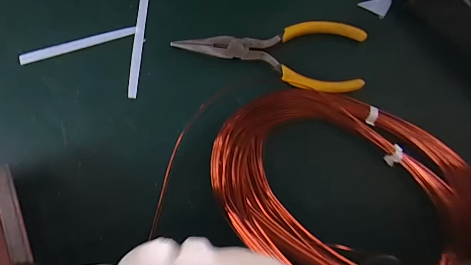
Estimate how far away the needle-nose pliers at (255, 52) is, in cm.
21.3
